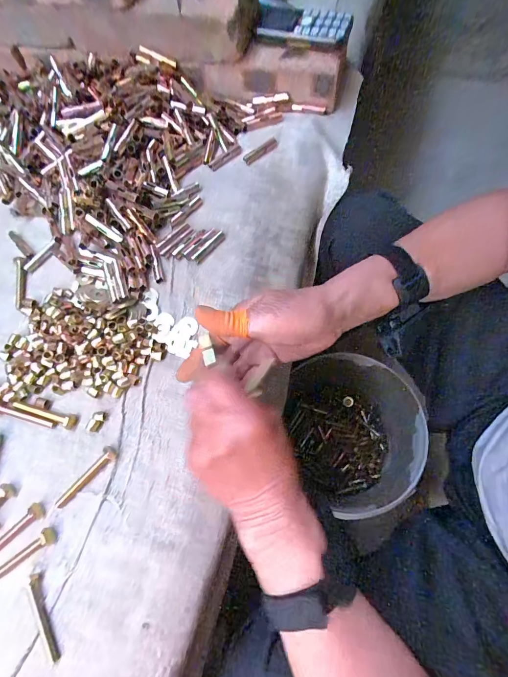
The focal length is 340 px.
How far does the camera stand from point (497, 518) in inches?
13.51

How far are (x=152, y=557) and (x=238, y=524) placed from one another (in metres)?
0.087

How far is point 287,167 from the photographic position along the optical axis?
0.431 metres

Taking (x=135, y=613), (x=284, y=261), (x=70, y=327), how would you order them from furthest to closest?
(x=284, y=261)
(x=70, y=327)
(x=135, y=613)

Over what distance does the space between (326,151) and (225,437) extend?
0.373 metres

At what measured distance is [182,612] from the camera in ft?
0.933

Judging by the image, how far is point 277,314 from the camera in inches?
10.65

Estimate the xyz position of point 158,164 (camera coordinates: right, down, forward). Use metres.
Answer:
(-0.113, -0.206, 0.405)

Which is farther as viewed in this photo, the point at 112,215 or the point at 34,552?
the point at 112,215

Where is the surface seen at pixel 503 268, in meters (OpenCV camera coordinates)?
(0.255, -0.071, 0.351)

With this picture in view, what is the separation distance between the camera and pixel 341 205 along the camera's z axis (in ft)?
1.449

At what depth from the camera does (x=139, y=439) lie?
32.6 centimetres

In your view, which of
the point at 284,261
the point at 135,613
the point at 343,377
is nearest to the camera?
the point at 135,613

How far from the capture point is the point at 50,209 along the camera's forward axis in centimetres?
40.8

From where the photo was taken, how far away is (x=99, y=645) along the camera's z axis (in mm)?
270

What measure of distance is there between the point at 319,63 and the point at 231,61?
0.371 ft

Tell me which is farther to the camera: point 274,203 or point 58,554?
point 274,203

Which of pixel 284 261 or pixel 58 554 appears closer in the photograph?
pixel 58 554

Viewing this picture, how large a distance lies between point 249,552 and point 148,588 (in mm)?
97

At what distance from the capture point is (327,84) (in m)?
0.466

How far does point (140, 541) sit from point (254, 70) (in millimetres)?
545

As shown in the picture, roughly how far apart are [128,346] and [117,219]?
0.480ft

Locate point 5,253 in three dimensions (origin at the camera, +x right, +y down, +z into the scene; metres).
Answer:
(-0.294, -0.100, 0.407)
